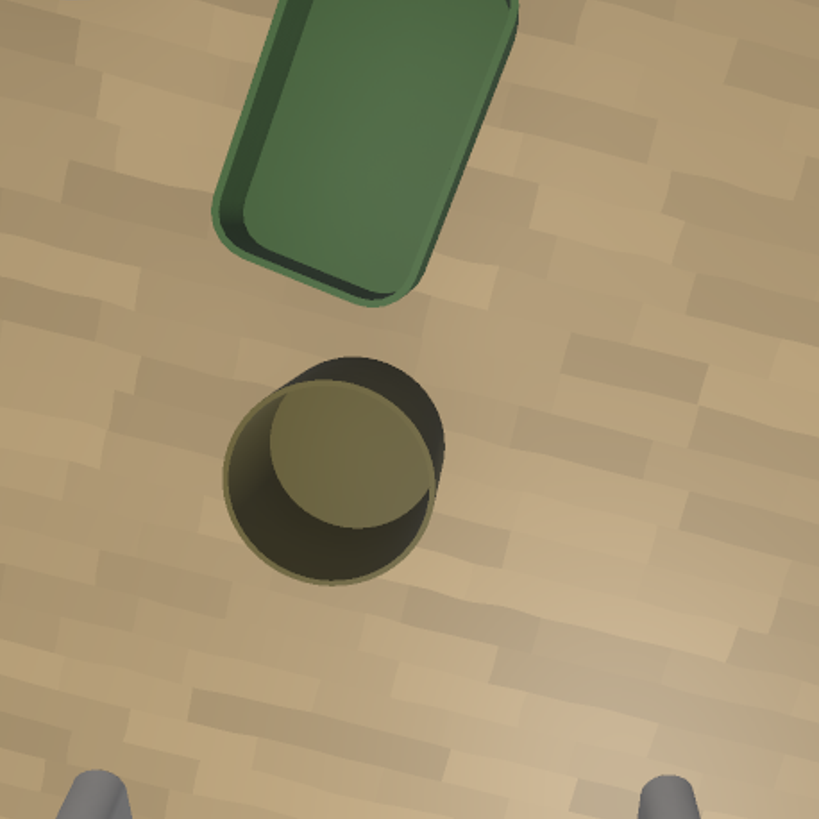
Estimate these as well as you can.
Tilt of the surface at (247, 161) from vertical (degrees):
0
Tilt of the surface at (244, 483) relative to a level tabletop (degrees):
90
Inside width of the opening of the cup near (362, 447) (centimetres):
7.1
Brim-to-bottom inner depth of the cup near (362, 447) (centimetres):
5.5
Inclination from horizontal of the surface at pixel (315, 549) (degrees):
89
